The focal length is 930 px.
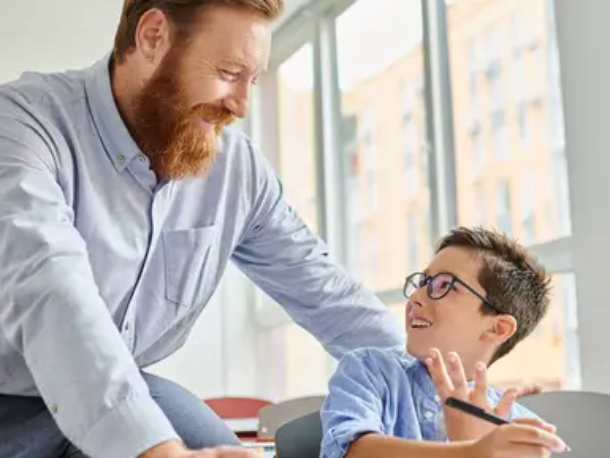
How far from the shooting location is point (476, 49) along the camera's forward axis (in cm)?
406

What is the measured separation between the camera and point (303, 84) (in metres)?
5.66

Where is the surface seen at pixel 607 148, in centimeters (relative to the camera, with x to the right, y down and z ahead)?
(93, -25, 282)

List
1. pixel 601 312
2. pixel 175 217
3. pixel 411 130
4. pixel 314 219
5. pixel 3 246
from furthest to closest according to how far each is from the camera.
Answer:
pixel 314 219 → pixel 411 130 → pixel 601 312 → pixel 175 217 → pixel 3 246

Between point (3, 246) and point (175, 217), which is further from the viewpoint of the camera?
point (175, 217)

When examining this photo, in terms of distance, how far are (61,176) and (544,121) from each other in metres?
2.52

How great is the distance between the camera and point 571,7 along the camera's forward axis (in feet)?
9.83

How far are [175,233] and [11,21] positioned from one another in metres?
4.23

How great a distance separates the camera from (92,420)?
3.06ft

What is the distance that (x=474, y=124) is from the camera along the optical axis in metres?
4.03

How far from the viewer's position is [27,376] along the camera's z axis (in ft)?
4.76

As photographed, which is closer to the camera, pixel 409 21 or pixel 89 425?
pixel 89 425

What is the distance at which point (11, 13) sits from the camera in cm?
533

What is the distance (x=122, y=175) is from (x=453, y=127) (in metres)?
2.73

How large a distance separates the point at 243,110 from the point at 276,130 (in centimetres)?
447

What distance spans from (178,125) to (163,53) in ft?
0.43

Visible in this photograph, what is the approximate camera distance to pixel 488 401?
1.38 m

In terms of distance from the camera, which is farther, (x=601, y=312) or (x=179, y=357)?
(x=179, y=357)

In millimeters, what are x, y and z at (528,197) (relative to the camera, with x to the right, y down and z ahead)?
(887, -126, 3651)

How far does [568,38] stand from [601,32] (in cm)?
16

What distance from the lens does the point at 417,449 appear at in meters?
1.09

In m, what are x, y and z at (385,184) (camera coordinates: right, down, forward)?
(0.43, -0.23, 4.88)

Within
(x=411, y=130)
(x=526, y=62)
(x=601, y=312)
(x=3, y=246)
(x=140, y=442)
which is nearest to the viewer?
(x=140, y=442)
